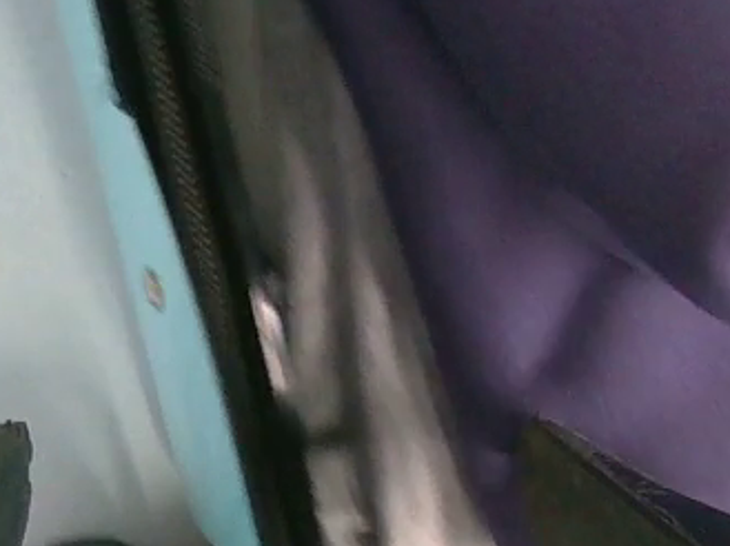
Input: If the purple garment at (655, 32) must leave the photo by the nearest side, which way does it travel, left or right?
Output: right
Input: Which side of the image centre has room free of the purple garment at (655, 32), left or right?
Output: left
